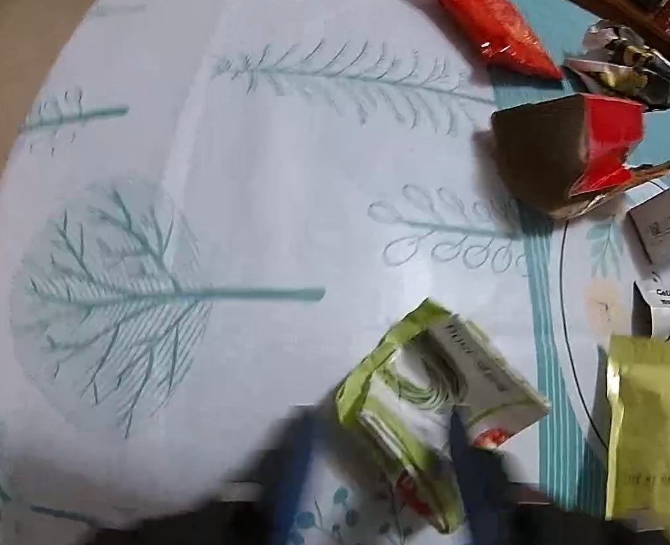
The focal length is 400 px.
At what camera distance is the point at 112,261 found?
126 millimetres

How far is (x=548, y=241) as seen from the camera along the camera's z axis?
156mm

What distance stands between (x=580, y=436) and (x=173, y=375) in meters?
0.155

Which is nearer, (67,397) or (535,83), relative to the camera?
(67,397)

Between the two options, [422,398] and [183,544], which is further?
[422,398]

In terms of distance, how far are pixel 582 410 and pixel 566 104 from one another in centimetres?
12.1

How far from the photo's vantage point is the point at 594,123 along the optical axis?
11.8 cm

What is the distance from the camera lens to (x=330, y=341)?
12.8 centimetres

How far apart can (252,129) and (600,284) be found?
0.544 feet

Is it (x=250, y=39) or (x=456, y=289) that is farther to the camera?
(x=250, y=39)

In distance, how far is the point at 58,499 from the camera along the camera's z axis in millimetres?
96

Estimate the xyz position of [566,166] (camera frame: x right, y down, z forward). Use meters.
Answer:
(0.085, -0.042, 0.128)

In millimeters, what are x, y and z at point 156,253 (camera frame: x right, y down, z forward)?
(-62, -8, 129)

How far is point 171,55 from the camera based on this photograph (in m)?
0.159

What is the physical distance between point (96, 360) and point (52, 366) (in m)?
0.019

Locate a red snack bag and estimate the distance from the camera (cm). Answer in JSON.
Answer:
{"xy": [490, 25], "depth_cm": 18.5}

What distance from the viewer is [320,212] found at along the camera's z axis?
0.469 feet

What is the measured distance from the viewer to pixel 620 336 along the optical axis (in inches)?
5.49
